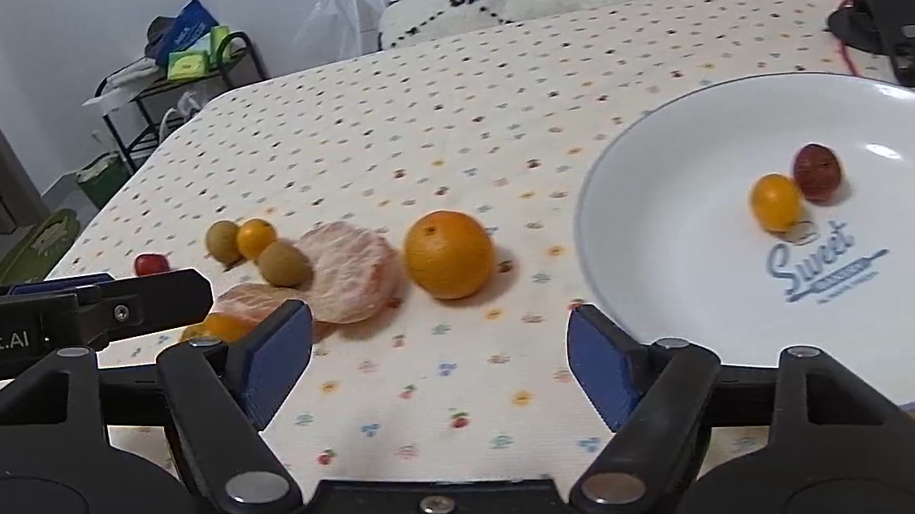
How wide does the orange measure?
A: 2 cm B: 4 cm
B: 4 cm
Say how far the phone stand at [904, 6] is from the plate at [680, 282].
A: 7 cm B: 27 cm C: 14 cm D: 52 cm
B: 27 cm
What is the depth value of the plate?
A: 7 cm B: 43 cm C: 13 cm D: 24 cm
D: 24 cm
